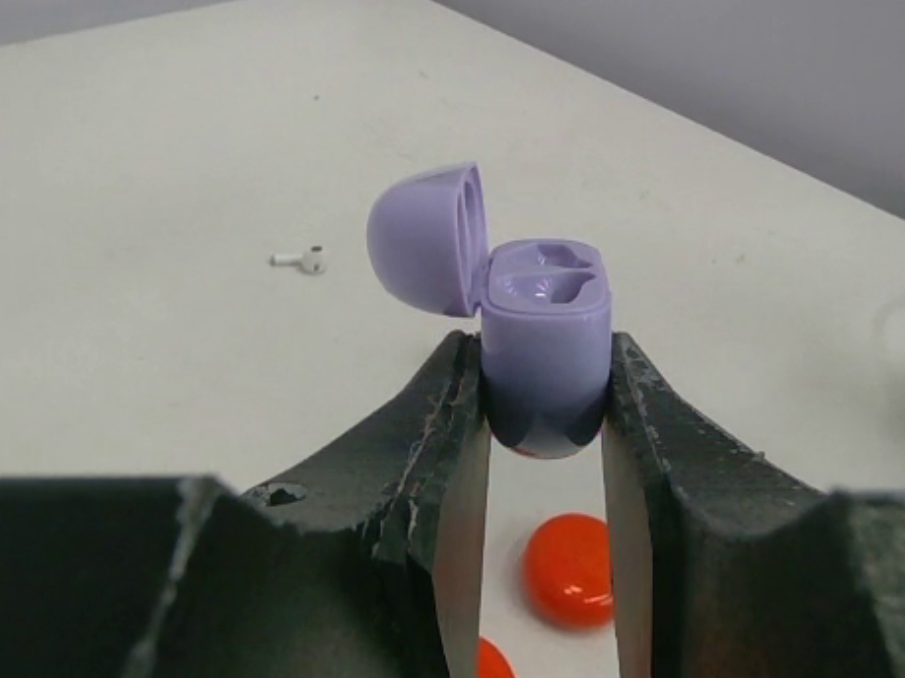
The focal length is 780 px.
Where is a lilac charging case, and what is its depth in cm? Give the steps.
Pixel: (539, 290)
Opposite edges: (422, 176), (601, 417)
Size in pixels = √((601 − 422)² + (417 − 176)²) = 300 px
Physical size ≈ 4.7 cm
Depth = focal length × physical size ÷ size in pixels = 780 × 4.7 ÷ 300 = 12.2 cm
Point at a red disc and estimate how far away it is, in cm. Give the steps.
Pixel: (566, 556)
Opposite edges: (563, 516), (571, 628)
Size in pixels = √((571 − 563)² + (628 − 516)²) = 112 px
Physical size ≈ 4.6 cm
Depth = focal length × physical size ÷ size in pixels = 780 × 4.6 ÷ 112 = 32.0 cm
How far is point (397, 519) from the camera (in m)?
0.065
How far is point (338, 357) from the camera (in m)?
0.405
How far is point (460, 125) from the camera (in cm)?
64.6
